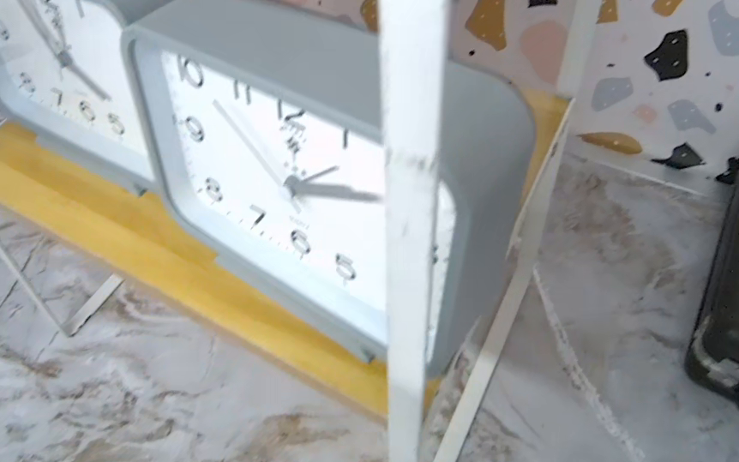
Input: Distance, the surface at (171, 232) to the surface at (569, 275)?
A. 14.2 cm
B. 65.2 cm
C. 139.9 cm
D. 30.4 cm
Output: D
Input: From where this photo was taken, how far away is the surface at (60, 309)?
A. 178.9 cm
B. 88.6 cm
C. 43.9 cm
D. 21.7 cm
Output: C
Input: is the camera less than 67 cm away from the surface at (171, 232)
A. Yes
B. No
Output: A
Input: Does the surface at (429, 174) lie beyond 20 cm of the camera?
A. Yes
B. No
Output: B
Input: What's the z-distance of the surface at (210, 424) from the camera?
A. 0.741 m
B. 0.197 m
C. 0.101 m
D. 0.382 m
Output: D
